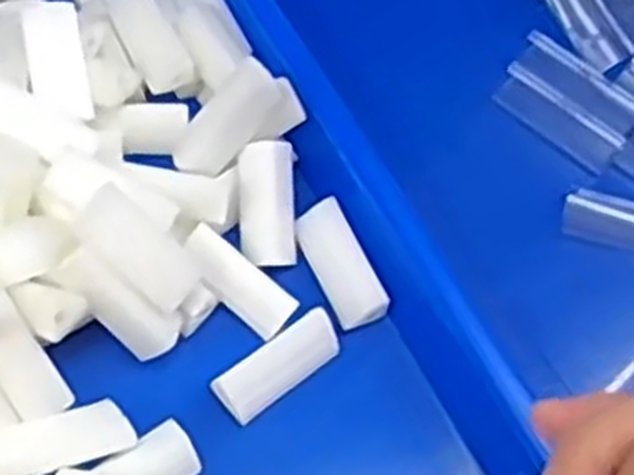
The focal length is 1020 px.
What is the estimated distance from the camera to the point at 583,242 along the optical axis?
15.63 inches

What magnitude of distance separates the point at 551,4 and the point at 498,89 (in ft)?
0.15

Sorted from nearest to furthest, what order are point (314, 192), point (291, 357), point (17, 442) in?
point (17, 442), point (291, 357), point (314, 192)

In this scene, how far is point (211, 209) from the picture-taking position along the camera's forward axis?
36.0cm

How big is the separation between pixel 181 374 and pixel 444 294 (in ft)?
0.31

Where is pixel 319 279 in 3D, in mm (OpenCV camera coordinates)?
(1, 15, 376)

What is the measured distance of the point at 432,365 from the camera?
36.6 centimetres

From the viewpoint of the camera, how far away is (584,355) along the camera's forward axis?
1.233ft

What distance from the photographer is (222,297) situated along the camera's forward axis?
1.180 feet

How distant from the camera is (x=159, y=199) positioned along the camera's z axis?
1.131 ft

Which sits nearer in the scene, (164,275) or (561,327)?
(164,275)

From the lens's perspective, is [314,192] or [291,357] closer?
[291,357]

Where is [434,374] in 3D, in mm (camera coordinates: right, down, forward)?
(42, 49, 365)

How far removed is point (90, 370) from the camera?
1.116 ft

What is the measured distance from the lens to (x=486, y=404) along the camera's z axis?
347 millimetres

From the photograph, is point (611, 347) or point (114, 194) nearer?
point (114, 194)

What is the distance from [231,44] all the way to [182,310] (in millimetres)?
109

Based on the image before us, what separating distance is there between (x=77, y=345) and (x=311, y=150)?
116 millimetres

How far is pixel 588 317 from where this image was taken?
1.260 feet

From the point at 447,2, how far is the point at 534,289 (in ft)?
0.43

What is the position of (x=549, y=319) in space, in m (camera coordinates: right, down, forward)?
(0.085, 0.030, 0.381)

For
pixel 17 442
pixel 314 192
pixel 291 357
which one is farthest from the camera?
pixel 314 192

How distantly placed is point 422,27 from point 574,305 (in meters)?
0.13
